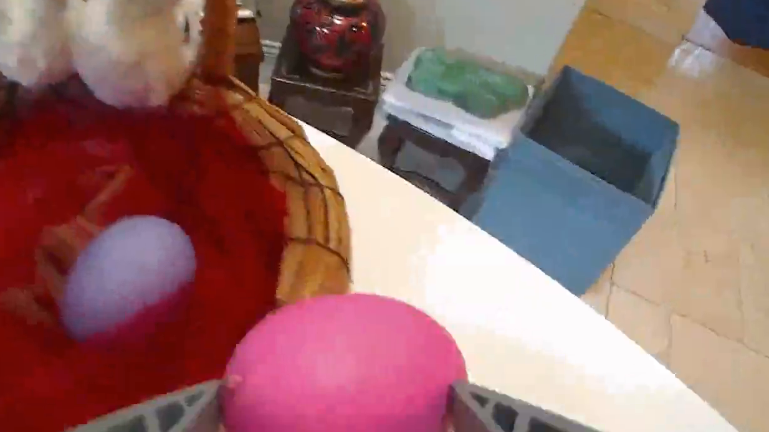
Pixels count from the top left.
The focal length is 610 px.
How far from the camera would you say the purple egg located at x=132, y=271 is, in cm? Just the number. 20.4
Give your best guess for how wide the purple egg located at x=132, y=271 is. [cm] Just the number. 3.6
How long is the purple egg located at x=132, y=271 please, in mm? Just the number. 52
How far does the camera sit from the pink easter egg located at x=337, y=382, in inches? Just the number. 4.4
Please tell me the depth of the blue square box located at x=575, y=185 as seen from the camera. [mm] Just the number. 1252
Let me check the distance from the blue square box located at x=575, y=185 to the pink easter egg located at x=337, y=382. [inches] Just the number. 49.3
